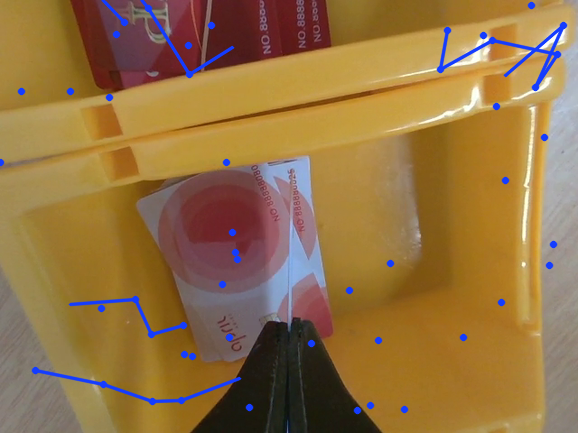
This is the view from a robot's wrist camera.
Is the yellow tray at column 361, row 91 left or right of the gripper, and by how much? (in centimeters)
right 1.6 cm
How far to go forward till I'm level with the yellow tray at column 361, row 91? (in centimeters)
1.5 cm
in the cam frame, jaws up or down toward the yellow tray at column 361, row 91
up
